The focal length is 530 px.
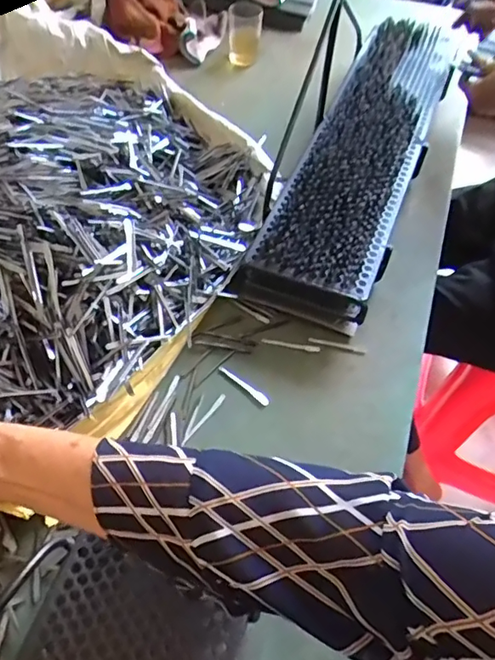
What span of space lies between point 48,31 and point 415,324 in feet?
2.317

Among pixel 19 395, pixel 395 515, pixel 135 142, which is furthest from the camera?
pixel 135 142

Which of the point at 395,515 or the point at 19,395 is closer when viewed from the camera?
the point at 395,515

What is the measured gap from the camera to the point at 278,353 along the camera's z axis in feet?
1.954

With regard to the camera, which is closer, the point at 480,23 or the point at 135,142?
the point at 135,142

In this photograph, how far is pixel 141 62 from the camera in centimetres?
86.8

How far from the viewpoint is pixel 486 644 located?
0.225 metres

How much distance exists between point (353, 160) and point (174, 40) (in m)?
0.532

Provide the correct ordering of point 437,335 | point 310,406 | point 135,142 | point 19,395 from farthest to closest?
point 437,335, point 135,142, point 310,406, point 19,395

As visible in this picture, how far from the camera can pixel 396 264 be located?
66.7cm

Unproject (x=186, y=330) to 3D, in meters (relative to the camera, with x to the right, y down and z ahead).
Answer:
(-0.065, 0.000, 0.570)

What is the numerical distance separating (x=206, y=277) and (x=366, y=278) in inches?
7.04

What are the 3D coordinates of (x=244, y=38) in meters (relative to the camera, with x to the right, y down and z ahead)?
(-0.005, -0.526, 0.956)

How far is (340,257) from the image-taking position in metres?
0.596

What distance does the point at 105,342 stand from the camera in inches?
20.65

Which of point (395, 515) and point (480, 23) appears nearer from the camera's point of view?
point (395, 515)

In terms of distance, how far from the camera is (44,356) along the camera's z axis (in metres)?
0.503

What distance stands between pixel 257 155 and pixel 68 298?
0.395 m

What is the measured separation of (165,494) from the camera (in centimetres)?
31.1

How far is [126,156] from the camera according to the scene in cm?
64.0

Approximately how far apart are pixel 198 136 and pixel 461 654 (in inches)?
28.95

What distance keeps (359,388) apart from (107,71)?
0.670 metres

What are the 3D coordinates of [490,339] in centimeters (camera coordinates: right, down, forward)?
(34.9, 1.4, 76.2)
